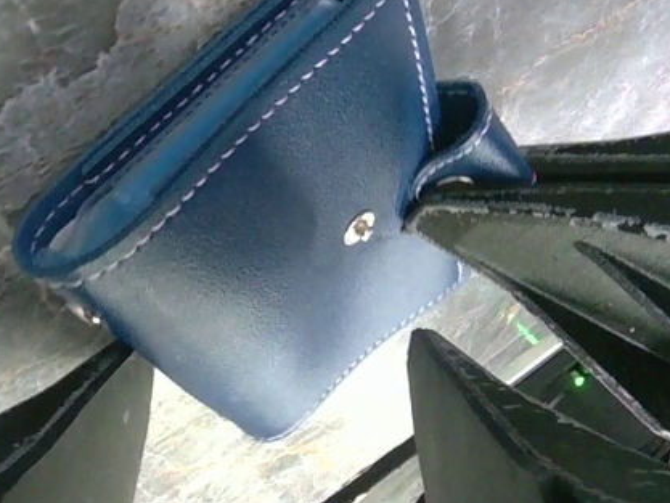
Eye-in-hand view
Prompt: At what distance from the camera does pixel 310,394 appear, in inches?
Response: 6.9 in

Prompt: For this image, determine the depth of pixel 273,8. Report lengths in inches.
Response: 4.4 in

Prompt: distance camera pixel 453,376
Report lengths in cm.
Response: 11.1 cm

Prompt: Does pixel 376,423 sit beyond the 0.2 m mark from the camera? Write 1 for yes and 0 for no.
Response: 1

